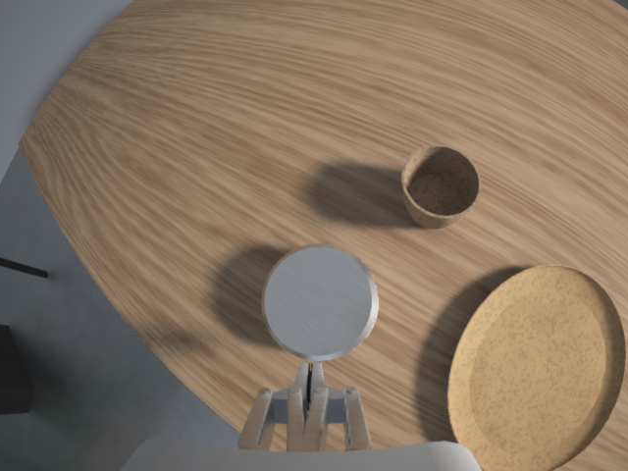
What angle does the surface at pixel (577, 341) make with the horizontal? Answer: 0°
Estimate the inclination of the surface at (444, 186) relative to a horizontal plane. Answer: 0°
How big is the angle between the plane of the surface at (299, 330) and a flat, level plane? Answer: 0°
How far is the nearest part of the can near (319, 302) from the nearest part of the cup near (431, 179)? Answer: 5.2 cm
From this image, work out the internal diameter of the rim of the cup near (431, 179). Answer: 5.6 cm
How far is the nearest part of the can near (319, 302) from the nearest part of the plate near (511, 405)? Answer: 6.5 cm
